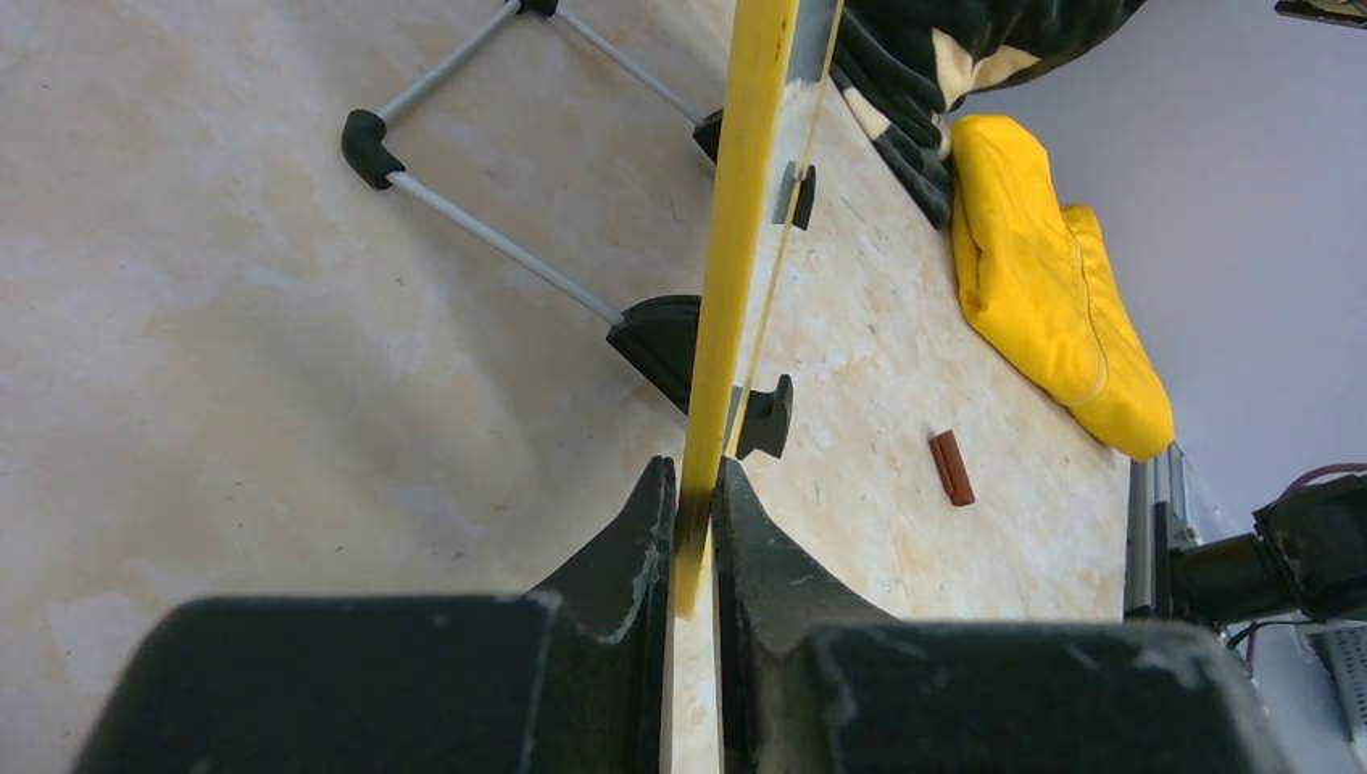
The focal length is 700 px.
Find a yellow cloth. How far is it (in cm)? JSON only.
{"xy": [1042, 305], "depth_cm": 53.1}
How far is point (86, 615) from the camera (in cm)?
12.6
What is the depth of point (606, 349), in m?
0.246
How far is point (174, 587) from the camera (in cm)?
13.6
